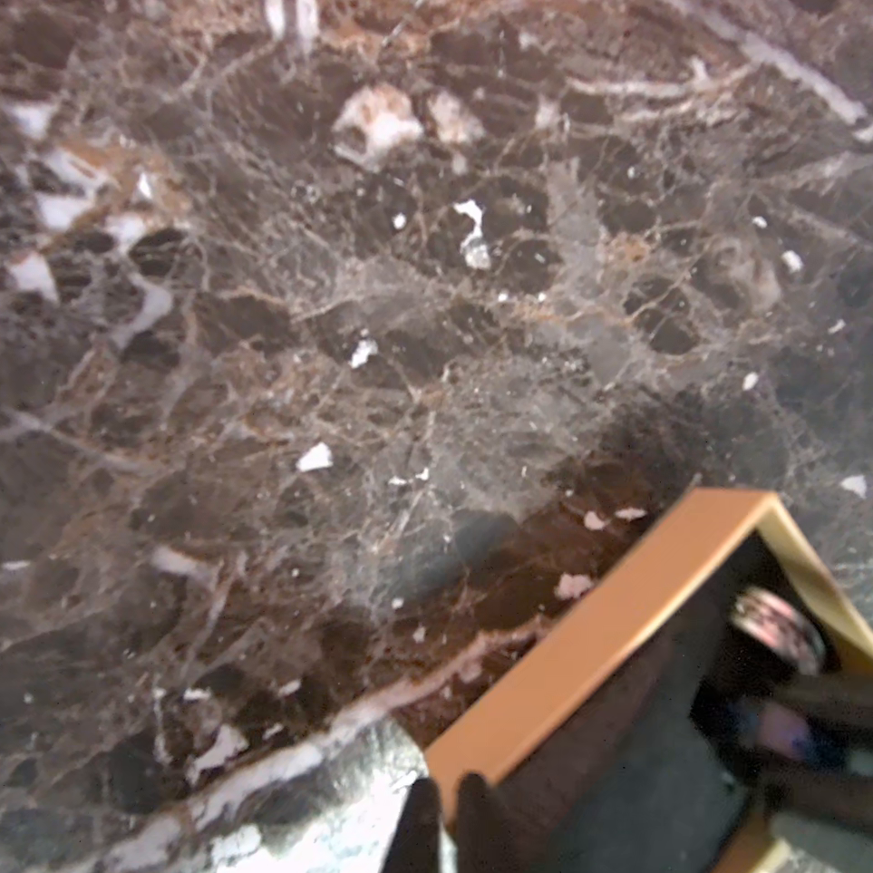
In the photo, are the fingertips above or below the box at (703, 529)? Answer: below
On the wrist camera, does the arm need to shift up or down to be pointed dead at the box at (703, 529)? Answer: up
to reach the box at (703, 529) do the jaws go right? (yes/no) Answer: yes
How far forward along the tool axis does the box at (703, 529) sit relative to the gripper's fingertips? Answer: 3.4 centimeters
